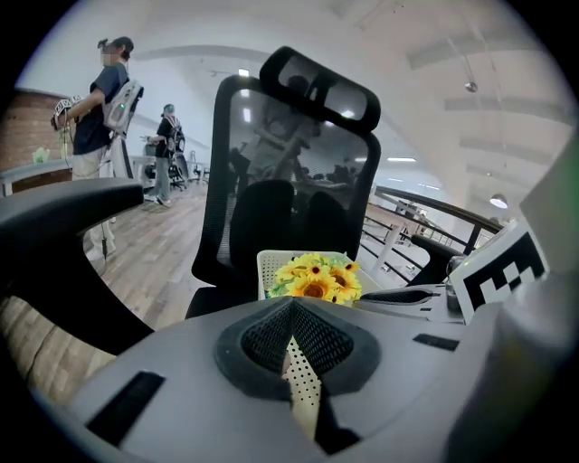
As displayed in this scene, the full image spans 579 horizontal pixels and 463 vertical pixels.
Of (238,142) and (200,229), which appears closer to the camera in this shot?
(238,142)

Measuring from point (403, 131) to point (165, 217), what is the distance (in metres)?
3.688

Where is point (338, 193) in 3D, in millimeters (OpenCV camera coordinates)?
(137, -105, 375)

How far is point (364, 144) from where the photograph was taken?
0.371 metres

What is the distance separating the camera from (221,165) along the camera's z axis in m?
0.256

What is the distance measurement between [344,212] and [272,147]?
0.262 metres

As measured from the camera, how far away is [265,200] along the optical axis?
12.30 inches

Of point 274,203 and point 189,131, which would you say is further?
point 189,131

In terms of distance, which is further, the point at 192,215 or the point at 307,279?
the point at 192,215

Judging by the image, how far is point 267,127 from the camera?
0.277 metres

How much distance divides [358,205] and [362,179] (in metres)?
0.085

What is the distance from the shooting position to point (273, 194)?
316 millimetres

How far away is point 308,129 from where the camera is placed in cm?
31.5

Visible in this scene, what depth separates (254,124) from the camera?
0.265 m

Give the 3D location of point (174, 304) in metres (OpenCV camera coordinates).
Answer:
(-0.664, 0.421, 0.583)

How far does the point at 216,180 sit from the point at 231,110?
166 millimetres

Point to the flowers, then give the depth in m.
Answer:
[316,279], 0.221 m

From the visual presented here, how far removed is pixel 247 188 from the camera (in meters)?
0.290
